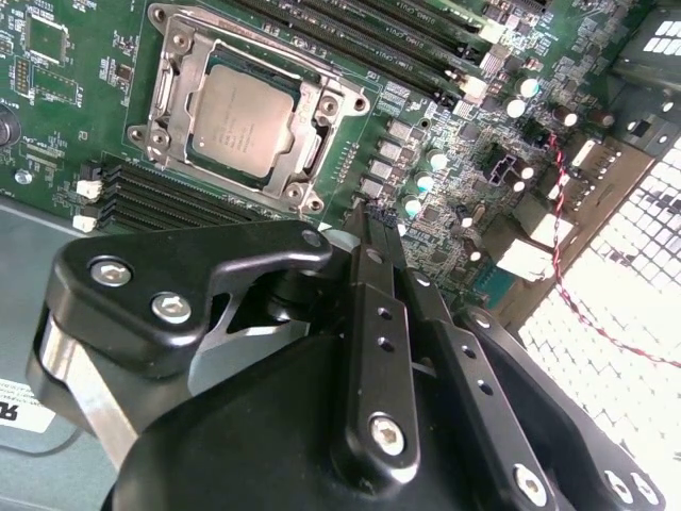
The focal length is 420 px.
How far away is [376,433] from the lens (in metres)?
0.063

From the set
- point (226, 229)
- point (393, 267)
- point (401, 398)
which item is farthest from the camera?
point (393, 267)

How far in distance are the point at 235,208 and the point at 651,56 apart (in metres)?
0.197

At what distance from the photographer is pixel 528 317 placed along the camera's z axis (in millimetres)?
211

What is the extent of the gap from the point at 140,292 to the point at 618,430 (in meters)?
0.160

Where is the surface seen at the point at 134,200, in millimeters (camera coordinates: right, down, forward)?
(-108, -28, 220)

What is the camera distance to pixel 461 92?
7.10 inches

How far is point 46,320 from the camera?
7.3 cm

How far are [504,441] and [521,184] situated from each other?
158mm

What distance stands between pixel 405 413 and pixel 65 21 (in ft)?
0.704

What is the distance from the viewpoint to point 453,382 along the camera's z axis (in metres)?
0.083

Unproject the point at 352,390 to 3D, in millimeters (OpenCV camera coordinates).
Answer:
(2, 22, 69)

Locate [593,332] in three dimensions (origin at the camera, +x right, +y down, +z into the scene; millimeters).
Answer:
(104, 33, 171)

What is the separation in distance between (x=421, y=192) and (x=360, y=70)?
67 millimetres

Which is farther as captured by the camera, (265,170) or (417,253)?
(417,253)

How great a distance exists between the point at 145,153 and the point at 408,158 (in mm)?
131

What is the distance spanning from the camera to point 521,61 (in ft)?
0.606

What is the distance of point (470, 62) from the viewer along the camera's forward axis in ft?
0.567

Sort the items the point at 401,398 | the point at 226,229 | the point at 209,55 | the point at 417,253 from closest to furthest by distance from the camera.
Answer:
the point at 401,398 < the point at 226,229 < the point at 209,55 < the point at 417,253

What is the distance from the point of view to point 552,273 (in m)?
0.205

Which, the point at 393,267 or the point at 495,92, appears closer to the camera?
the point at 393,267

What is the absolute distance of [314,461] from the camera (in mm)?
62

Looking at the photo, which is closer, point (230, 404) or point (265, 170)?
point (230, 404)
